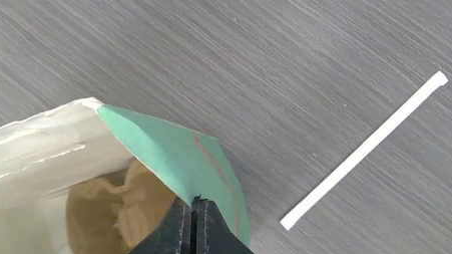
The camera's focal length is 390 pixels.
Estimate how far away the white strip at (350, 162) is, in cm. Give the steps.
True span ≈ 24.1 cm
Edges: (283, 225), (444, 75)
Apparent span = √((444 − 283)² + (225 − 75)²) = 220 px
Depth = focal length × true span ÷ apparent span = 390 × 24.1 ÷ 220 = 42.7 cm
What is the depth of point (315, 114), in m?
0.427
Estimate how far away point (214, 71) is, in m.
0.435
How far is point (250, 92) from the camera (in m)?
0.432
